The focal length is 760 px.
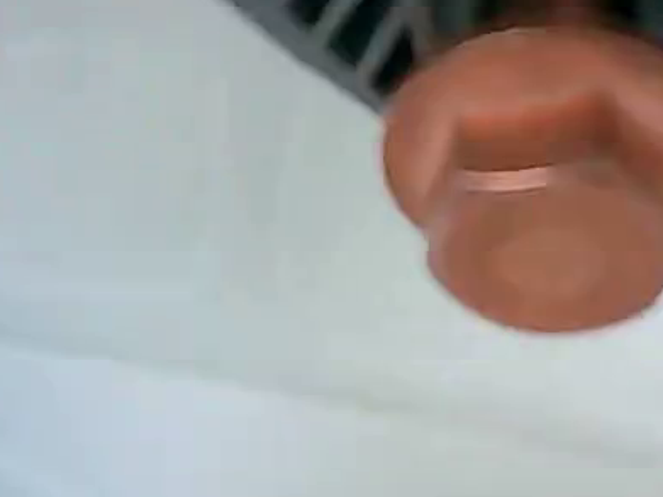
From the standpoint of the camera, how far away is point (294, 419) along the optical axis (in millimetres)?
323

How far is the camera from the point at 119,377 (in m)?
0.318

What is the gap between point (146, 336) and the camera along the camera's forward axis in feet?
1.063

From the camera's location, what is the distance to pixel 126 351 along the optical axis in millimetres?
321

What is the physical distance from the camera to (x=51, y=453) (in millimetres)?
304

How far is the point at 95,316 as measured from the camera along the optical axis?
0.323 metres

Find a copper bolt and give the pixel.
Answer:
(557,189)

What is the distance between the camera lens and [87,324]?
12.65 inches
